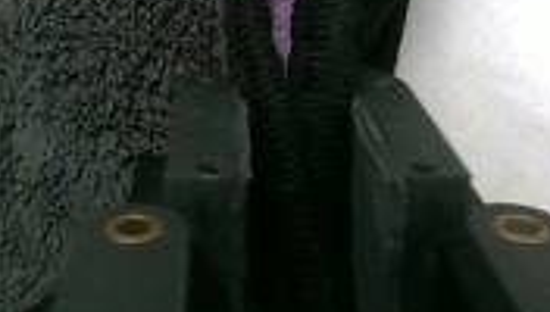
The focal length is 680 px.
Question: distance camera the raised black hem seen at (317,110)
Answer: 9.0 cm.

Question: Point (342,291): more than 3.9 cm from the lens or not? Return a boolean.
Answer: True

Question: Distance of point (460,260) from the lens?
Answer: 6.7 cm.

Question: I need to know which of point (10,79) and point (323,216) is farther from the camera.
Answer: Point (10,79).

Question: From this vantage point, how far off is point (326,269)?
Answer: 8.7 cm.

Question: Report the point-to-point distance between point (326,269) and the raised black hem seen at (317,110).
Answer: 2.0 cm.

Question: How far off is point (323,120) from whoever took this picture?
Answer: 9.0 cm.

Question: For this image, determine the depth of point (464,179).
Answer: 7.1 cm.

